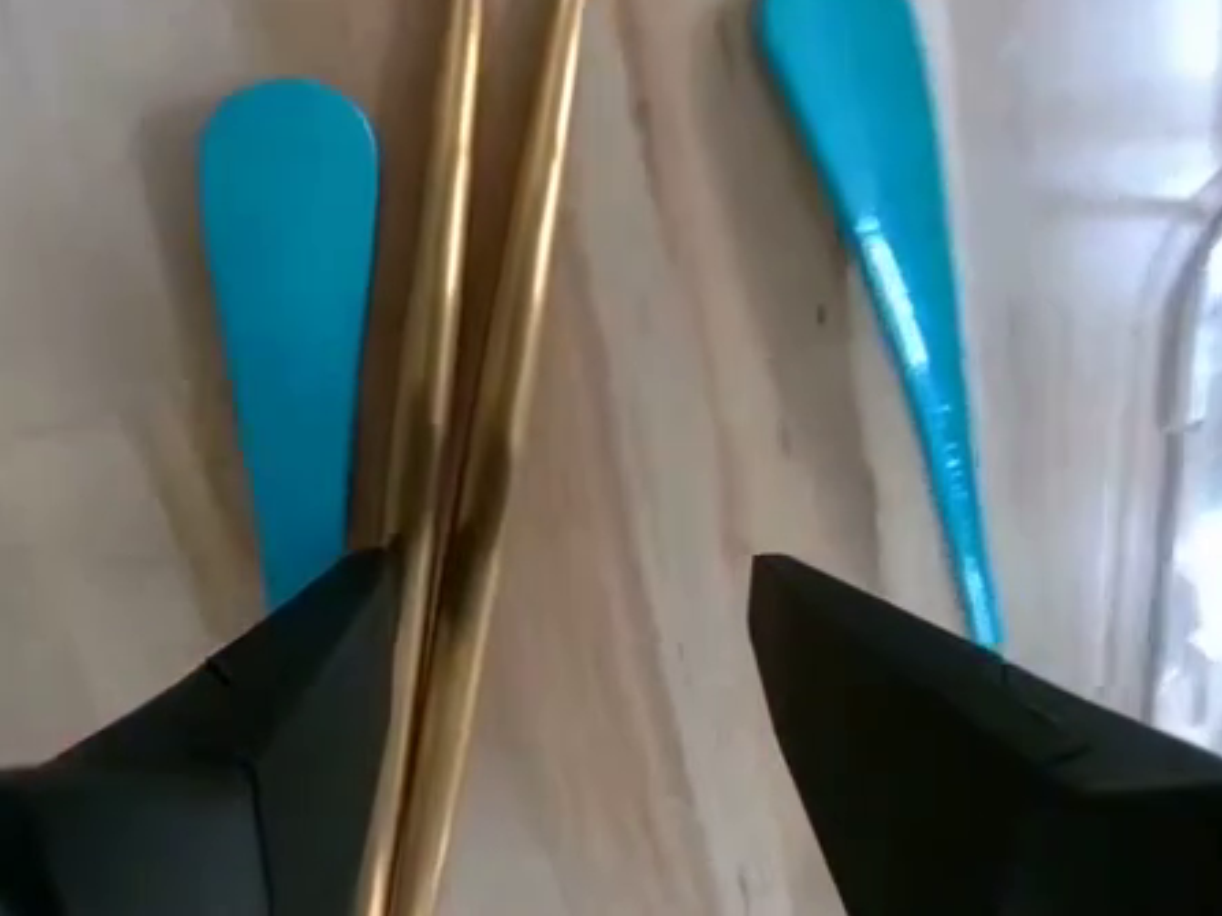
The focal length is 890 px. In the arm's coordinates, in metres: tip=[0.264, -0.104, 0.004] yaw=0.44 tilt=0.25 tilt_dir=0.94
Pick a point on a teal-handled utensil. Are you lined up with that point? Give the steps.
Teal-handled utensil: at (837, 36)
Going straight down, the gripper lands at: (561, 535)
Error right in the picture ≈ 0.034 m
Error up in the picture ≈ 0.066 m
Picture right, in the arm's axes = (cos(yaw), sin(yaw)) = (cos(0.44), sin(0.44)) = (0.905, 0.426)
Picture up, in the arm's axes = (-sin(yaw), cos(yaw)) = (-0.426, 0.905)
Move = error right × picture right + error up × picture up = 0.034 × (0.905, 0.426) + 0.066 × (-0.426, 0.905) = (0.003, 0.074) m
New position = tip + move = (0.264, -0.104) + (0.003, 0.074) = (0.267, -0.030) m
Length of the move = √(0.003² + 0.074²) = 0.074 m
Lined up (within 0.02 m)? 0.074 ≥ 0.02, so no
